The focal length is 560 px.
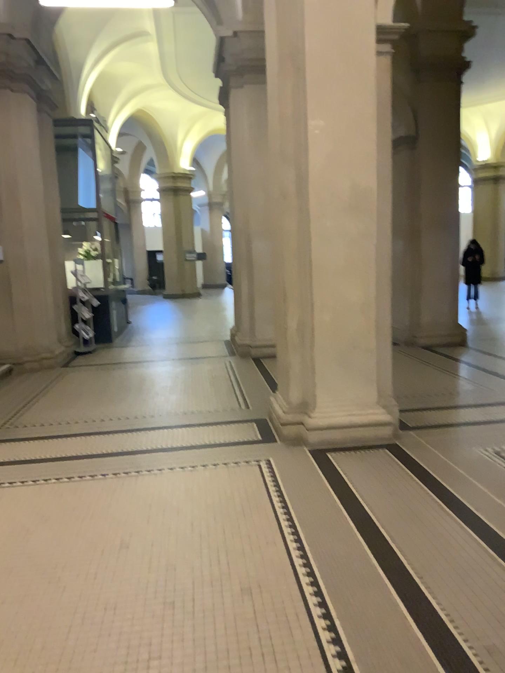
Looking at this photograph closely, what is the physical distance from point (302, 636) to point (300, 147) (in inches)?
131

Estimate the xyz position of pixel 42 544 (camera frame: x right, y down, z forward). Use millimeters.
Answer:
(-1145, 1177, 3051)

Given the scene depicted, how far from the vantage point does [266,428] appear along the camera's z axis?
488cm

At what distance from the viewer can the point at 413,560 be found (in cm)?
275

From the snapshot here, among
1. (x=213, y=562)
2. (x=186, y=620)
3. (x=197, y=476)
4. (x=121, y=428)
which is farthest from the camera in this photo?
(x=121, y=428)

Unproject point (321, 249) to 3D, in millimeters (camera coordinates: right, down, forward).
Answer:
(534, -610, 4289)

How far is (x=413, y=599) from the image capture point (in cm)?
244

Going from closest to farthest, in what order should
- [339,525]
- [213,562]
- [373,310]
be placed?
[213,562] → [339,525] → [373,310]

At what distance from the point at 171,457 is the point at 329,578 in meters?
2.00

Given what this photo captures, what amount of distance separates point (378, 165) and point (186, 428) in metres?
2.74

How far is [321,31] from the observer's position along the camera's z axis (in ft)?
13.5

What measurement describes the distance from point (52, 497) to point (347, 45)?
382 centimetres

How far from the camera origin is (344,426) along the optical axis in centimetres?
443

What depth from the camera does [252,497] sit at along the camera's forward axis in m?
3.55

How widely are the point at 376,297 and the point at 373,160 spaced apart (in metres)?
1.05

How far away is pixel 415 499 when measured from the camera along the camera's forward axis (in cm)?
340

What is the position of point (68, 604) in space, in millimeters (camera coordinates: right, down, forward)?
(-817, 1231, 2490)

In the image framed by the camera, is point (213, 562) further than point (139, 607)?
Yes

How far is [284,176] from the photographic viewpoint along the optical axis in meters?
4.50

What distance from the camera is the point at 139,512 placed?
11.1 feet

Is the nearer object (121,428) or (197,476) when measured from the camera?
(197,476)

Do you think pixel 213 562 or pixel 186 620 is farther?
pixel 213 562

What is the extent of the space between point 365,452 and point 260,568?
1.77 meters
